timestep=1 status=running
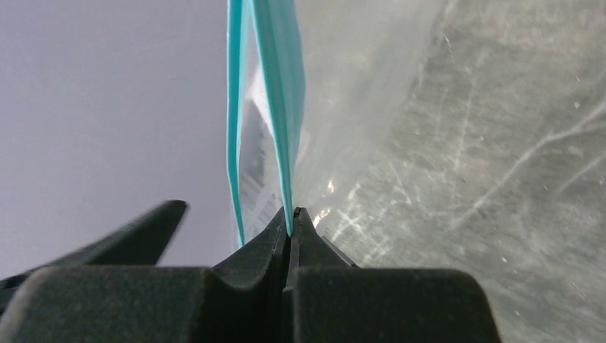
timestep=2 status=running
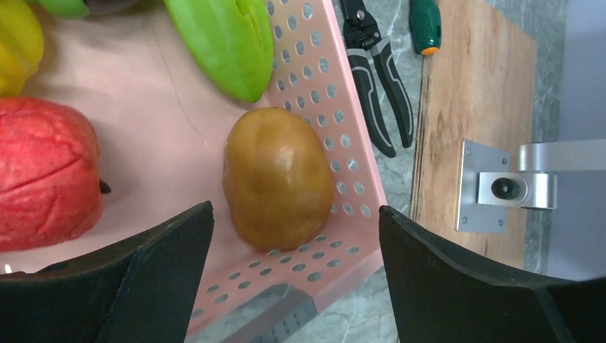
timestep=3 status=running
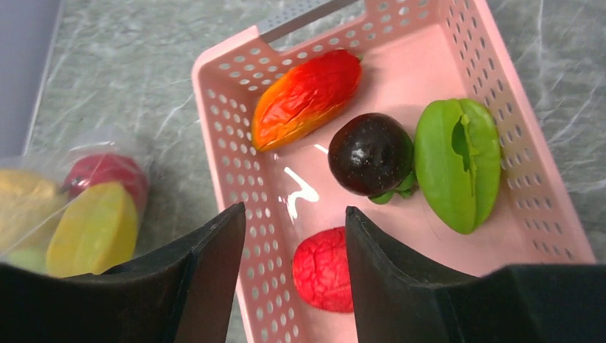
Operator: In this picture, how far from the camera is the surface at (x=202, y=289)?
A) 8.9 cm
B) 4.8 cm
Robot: A)
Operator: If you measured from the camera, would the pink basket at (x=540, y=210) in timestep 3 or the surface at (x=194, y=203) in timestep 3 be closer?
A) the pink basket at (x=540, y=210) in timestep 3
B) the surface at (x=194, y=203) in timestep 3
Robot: A)
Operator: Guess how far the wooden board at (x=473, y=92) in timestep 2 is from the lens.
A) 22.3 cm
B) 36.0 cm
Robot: B)
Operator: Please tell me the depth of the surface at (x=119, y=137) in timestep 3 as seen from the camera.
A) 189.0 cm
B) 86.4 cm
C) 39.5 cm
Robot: C)
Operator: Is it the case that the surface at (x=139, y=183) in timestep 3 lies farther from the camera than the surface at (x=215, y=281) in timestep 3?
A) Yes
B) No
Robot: A)
